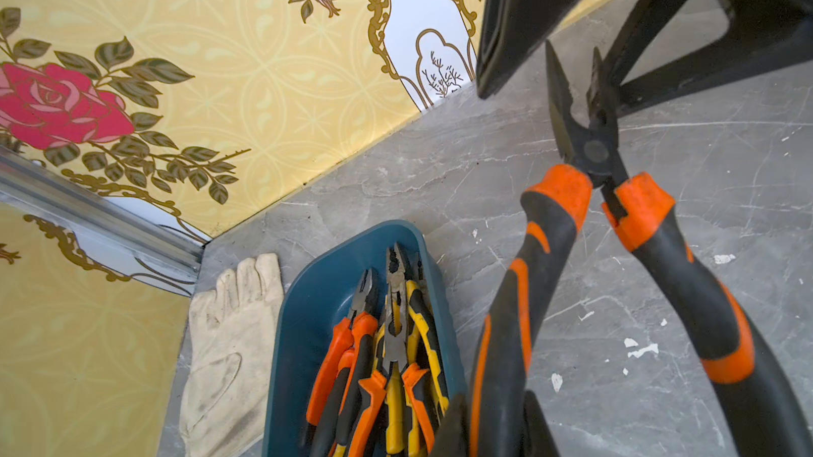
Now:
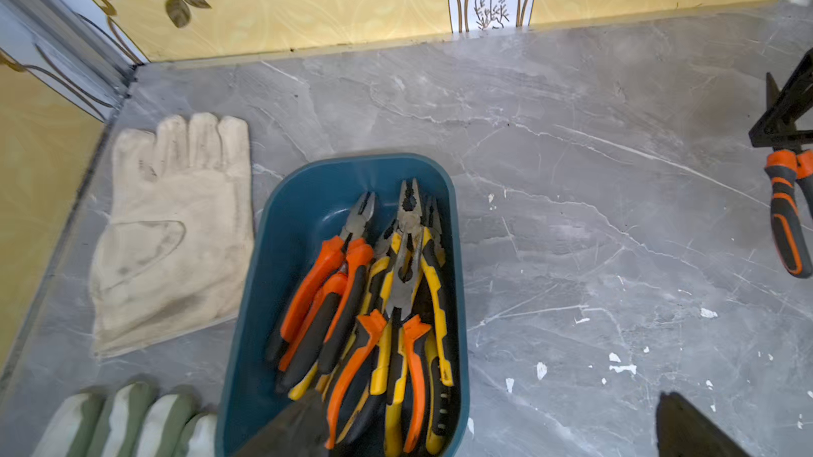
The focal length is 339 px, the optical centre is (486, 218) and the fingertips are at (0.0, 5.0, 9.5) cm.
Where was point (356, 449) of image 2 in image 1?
out of view
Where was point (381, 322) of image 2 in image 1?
[381, 380]
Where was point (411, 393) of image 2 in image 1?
[423, 441]
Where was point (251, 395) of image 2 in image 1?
out of view
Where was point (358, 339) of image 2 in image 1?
[362, 401]
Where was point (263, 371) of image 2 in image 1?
out of view
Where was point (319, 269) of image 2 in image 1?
[333, 351]
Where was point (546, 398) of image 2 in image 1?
[568, 409]
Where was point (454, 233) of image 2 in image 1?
[428, 275]
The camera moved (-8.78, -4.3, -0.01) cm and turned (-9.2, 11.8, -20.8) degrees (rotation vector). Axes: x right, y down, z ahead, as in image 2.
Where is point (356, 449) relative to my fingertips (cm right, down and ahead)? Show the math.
Match in image 1: out of view, so can't triangulate
Depth ≈ 25.8 cm
Right of the camera ≈ -10.0 cm
Down from the camera ≈ 16.5 cm
From the fingertips = (right, down, depth) − fingertips = (-10.0, 16.5, 25.8) − (0.0, 5.0, 9.5) = (-10.0, 11.5, 16.3) cm
Between the fingers? no
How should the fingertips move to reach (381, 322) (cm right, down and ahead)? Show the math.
Match in image 1: (381, 380)
Lens distortion: small
With the camera's turn undone = (381, 380) rotated by (9.2, -11.8, 20.8) degrees = (262, 270)
Parallax in x = 262 − 381 = -119 px
Pixels from centre = 262 − 486 = -224 px
Depth = (focal length × move right − pixels from centre × move ahead) ÷ parallax = (339 × (-8.78) − (-224) × (-0.01)) ÷ (-119) = (-2976.42 − 2.24) ÷ (-119) = -2978.66 ÷ (-119) = 25.0 cm
Right of the camera ≈ -7.7 cm
Down from the camera ≈ 7.2 cm
From the fingertips = (right, down, depth) − fingertips = (-7.7, 7.2, 25.0) − (0.0, 5.0, 9.5) = (-7.7, 2.2, 15.5) cm
Between the fingers? no
